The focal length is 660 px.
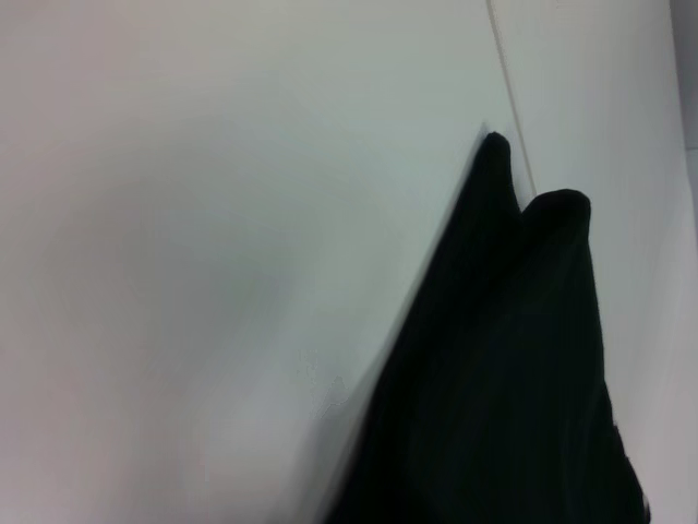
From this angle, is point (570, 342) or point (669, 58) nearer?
point (570, 342)

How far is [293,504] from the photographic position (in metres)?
0.180

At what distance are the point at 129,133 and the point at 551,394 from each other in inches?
9.27

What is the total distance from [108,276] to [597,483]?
32.3cm

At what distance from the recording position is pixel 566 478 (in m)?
0.321

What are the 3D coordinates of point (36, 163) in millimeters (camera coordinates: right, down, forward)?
(-54, -18, 119)

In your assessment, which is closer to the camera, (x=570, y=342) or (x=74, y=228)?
(x=74, y=228)

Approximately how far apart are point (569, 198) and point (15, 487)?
0.857ft

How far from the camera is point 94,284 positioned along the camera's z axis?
5.06 inches

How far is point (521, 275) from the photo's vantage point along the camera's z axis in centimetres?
26.8

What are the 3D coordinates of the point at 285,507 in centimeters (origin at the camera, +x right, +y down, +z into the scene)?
(-1.5, 6.4, 17.6)

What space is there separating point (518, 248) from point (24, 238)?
21.3cm

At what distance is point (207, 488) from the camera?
15.3 cm

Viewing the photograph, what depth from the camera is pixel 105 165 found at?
0.431 feet

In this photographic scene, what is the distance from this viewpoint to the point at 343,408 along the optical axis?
0.201 m

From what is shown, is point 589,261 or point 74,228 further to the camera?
point 589,261

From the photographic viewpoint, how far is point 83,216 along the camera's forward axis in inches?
5.00

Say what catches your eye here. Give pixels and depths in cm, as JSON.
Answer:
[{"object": "shirt", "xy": [513, 382], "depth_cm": 27.1}]
